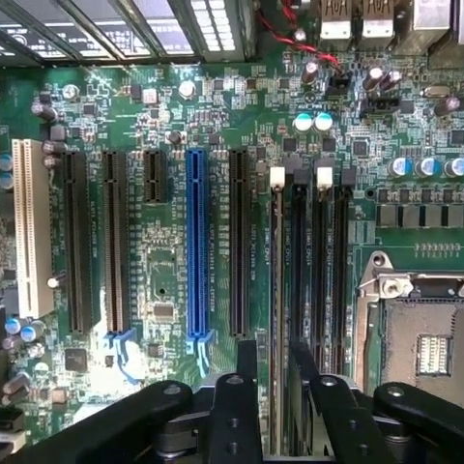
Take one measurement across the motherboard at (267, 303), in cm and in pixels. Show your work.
Actual size ≈ 19.2 cm
Edges: (263, 60), (270, 445)
Size in pixels = √((270 − 263)² + (445 − 60)²) = 385 px
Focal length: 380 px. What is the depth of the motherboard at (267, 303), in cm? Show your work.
Distance = focal length × actual size / size in pixels = 380 × 19.2 / 385 = 19.0 cm
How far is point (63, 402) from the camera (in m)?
0.202
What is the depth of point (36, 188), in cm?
18.2
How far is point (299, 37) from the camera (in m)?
0.168
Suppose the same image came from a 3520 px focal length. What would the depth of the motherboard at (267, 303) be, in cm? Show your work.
Distance = focal length × actual size / size in pixels = 3520 × 19.2 / 385 = 175.5 cm
